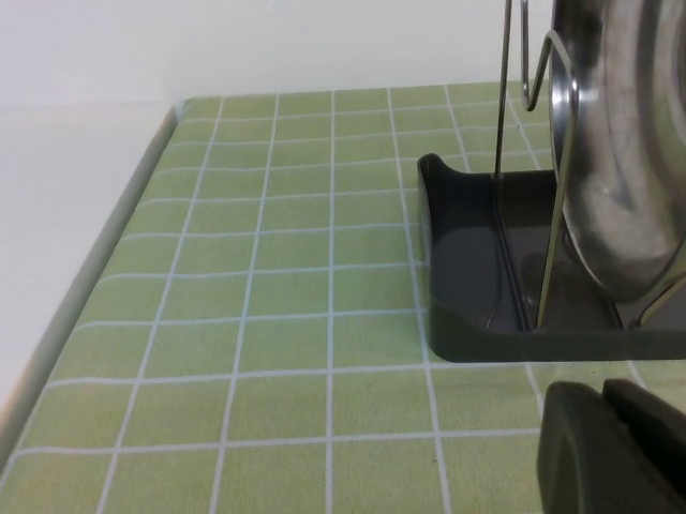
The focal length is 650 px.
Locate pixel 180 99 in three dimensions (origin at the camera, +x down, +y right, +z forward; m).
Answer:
(-0.152, -0.144, 0.591)

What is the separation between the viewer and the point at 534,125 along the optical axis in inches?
20.07

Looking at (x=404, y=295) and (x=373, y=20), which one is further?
(x=373, y=20)

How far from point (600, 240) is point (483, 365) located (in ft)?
0.309

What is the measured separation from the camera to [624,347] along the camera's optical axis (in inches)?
12.32

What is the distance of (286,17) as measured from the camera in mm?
539

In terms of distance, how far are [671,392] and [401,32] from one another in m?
0.366

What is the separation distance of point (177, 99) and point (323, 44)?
0.143 meters

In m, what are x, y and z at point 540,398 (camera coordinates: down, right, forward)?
(0.062, 0.094, 0.304)

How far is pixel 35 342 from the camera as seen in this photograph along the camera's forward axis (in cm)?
35.6

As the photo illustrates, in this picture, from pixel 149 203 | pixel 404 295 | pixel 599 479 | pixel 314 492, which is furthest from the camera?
pixel 149 203

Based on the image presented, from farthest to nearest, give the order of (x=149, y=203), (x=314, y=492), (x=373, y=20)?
(x=373, y=20) > (x=149, y=203) > (x=314, y=492)

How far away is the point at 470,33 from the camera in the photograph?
21.40 inches

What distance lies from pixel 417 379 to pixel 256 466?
0.288 ft

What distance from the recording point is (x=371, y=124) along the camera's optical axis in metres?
0.530

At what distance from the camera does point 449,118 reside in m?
0.529

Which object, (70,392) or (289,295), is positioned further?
(289,295)

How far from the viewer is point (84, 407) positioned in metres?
0.320

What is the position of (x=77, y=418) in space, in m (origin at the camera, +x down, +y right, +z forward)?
(0.074, -0.126, 0.315)

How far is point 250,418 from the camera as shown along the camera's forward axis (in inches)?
12.10

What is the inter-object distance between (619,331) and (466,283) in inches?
3.51

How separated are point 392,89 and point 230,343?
32.1 cm

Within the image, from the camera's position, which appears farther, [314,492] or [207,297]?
[207,297]
